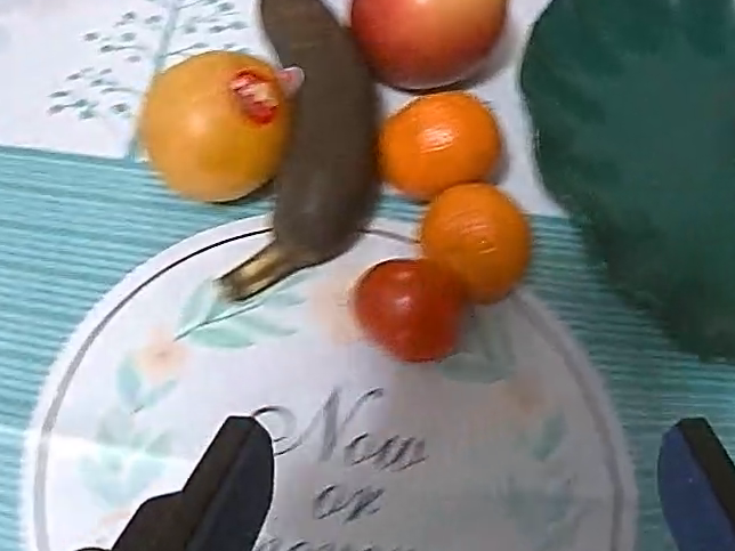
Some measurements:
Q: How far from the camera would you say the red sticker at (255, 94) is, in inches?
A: 8.8 in.
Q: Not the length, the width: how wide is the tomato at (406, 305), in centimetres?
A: 3.6 cm.
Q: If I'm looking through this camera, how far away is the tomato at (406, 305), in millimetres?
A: 221 mm.
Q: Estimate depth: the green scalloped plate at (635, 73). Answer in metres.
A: 0.333 m.
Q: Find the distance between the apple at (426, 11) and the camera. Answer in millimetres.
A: 260 mm.
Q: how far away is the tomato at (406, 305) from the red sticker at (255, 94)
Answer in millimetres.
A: 87 mm.
